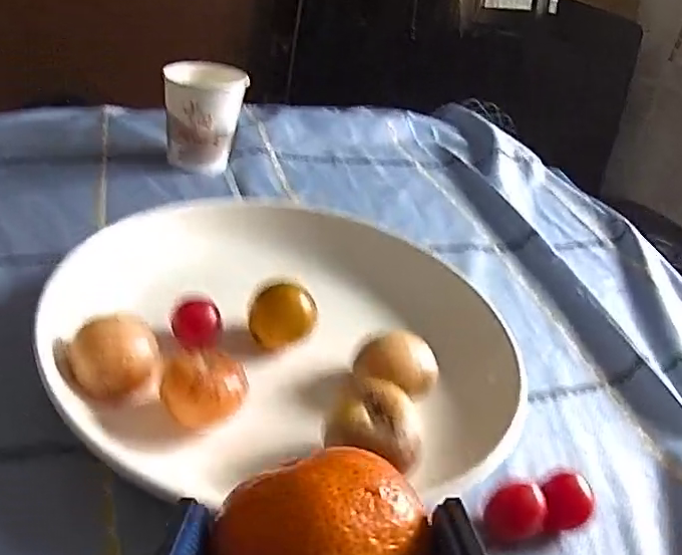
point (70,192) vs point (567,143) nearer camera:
point (70,192)
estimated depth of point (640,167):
1.6 m
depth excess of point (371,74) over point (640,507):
1.0 m
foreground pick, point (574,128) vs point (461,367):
point (461,367)
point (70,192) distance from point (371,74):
1.0 m
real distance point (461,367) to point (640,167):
1.6 m
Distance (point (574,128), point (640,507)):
1.5 m
